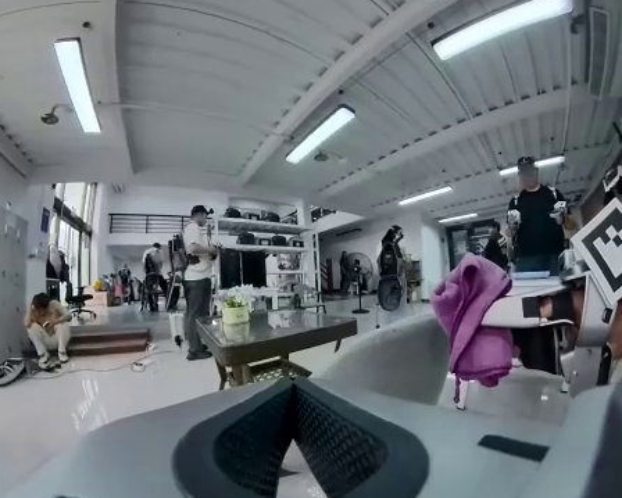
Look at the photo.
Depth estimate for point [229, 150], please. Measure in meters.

3.076 meters

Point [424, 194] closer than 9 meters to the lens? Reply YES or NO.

YES

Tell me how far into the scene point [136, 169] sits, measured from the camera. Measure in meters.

2.755 meters

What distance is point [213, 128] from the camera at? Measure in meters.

2.506 meters

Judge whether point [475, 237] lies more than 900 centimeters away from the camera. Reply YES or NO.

NO

